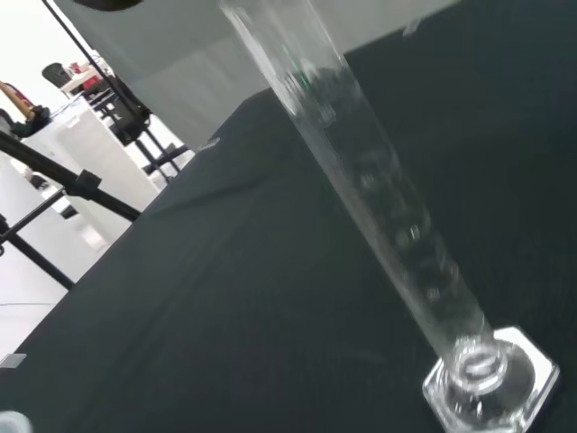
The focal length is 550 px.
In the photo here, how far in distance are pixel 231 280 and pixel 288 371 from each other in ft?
0.500

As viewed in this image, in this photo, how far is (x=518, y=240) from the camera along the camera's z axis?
335 mm

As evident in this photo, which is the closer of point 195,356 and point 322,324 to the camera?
point 322,324

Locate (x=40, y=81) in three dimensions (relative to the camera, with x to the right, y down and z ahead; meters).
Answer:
(-3.115, -1.689, 6.907)

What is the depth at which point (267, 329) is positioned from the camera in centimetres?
40.3

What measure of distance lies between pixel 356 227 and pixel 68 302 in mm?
405

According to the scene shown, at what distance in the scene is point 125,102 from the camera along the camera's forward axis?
3.375 meters

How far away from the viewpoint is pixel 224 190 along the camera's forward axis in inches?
26.94

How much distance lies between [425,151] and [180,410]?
0.956 feet

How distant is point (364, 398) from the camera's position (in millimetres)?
303

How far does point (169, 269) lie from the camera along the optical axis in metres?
0.585

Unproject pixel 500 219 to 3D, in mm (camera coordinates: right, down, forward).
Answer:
(135, 1, 358)

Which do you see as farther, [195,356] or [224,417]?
[195,356]

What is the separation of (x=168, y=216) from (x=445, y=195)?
1.373 feet

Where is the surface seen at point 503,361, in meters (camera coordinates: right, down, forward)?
(0.101, 0.069, 0.264)

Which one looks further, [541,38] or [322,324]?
[541,38]

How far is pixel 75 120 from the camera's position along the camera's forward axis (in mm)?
2622

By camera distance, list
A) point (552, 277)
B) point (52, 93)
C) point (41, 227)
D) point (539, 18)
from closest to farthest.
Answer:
point (552, 277) → point (539, 18) → point (41, 227) → point (52, 93)

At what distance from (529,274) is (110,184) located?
8.727 feet

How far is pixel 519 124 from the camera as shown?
0.437m

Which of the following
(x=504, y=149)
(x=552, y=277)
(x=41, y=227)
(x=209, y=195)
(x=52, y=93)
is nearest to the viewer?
(x=552, y=277)

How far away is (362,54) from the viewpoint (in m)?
0.833

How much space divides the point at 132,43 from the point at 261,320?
1888mm
